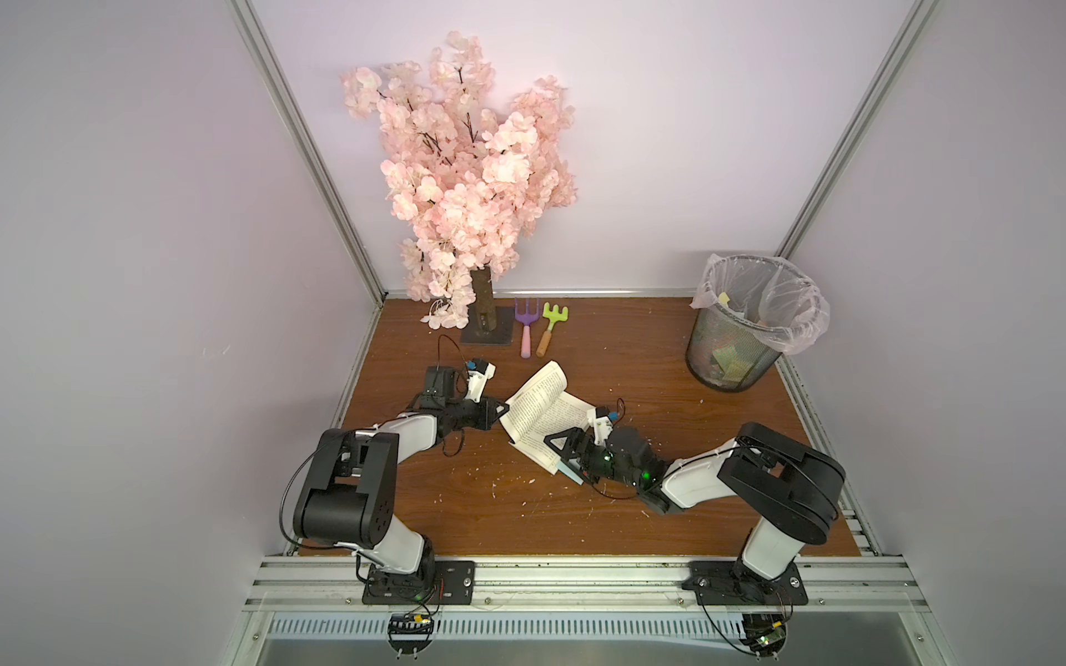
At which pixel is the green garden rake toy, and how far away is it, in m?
(553, 315), 1.176 m
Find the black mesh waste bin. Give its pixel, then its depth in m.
(725, 352), 0.940 m
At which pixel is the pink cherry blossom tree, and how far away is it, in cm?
(465, 181), 68.8 cm
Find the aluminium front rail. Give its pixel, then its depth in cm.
(561, 584), 76.3 cm
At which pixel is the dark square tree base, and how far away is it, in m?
(502, 333), 1.146 m
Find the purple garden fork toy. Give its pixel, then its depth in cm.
(526, 319), 116.9 cm
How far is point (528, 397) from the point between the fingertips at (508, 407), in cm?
5.3
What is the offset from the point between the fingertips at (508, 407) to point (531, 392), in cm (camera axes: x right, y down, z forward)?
5.4, -3.4, 0.4
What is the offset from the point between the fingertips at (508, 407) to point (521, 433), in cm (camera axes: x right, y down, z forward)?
3.2, 5.4, -2.3
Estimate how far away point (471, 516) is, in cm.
82.8
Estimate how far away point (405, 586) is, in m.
0.688
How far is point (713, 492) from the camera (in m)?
0.579
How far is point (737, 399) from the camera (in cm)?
99.8
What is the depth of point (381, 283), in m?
1.260
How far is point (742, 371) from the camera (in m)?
0.933
